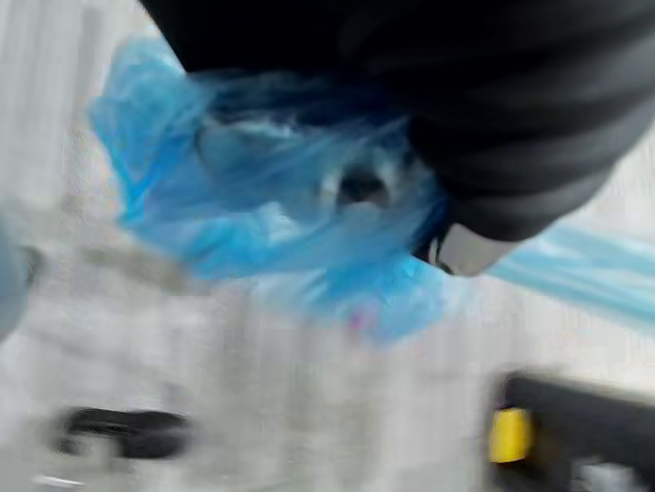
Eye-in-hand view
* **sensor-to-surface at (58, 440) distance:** 46 cm
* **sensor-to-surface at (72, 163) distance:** 51 cm
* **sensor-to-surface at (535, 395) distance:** 75 cm
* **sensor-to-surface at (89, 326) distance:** 49 cm
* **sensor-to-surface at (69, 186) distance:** 51 cm
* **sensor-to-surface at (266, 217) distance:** 11 cm
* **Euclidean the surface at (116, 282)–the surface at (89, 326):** 7 cm
